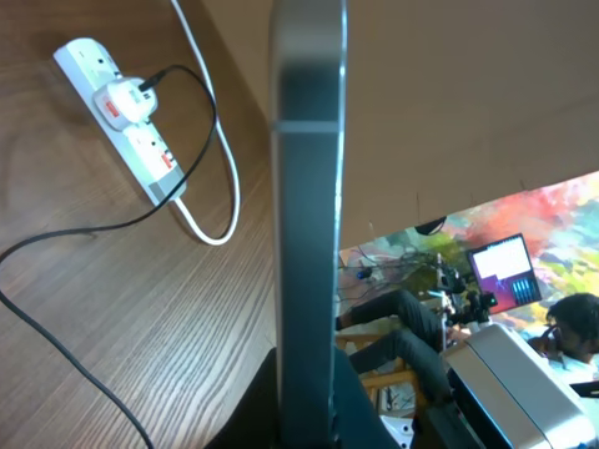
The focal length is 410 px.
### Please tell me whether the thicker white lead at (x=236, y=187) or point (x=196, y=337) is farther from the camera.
The thicker white lead at (x=236, y=187).

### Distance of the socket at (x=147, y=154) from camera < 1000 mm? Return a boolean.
True

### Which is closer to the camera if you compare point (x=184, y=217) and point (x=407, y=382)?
Point (x=184, y=217).

